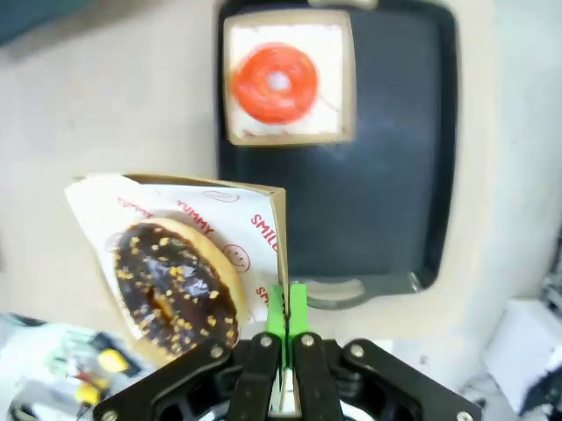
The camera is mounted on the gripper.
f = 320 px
Operator: I'm trying to figure out how much farther back the spot at pixel <523, 235> is than the spot at pixel <410, 78>. Any idea, in cm? No need to be exact. Reply in plain English.
Robot: 104cm.
Operator: what's the real distance the spot at pixel <270, 234> to the spot at pixel <395, 331>
Give it in cm. No need to be exact. Reply in plain English.
Robot: The distance is about 40cm.
Operator: What distance is the spot at pixel <395, 331> from the camera at, in cm? No need to be exact. Reply in plain English.
Robot: Around 46cm.
Operator: The spot at pixel <27, 313> and the spot at pixel <270, 234>: which is further from the camera? Reply in plain English.
Robot: The spot at pixel <27, 313> is further.
Operator: need distance the spot at pixel <27, 313> to the spot at pixel <523, 235>
Give it in cm. No need to be exact. Reply in plain English.
Robot: Best guess: 204cm.
Operator: What's the depth of the spot at pixel <374, 126> in this frame, in cm? No need to be exact. Reply in plain English.
Robot: Somewhere near 36cm.
Operator: i need the depth for the spot at pixel <542, 257>
Give it in cm. No need to be exact. Reply in plain English.
Robot: 142cm.
Operator: Could you work out the distance between the spot at pixel <542, 257> and the spot at pixel <410, 78>, in cm? No need to be exact. Reply in plain English.
Robot: approx 180cm
